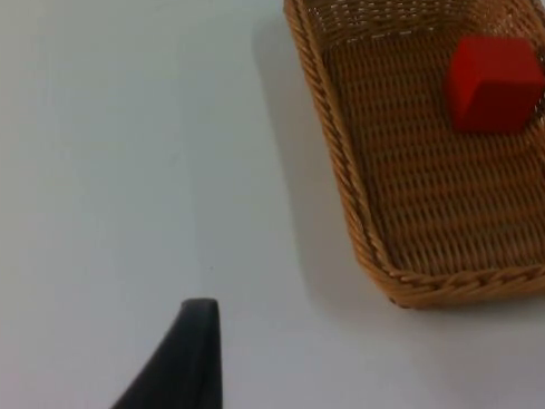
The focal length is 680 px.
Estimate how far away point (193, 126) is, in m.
0.54
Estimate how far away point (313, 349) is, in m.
0.42
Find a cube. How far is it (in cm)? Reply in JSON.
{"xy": [492, 85], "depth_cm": 47.4}
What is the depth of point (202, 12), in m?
0.63
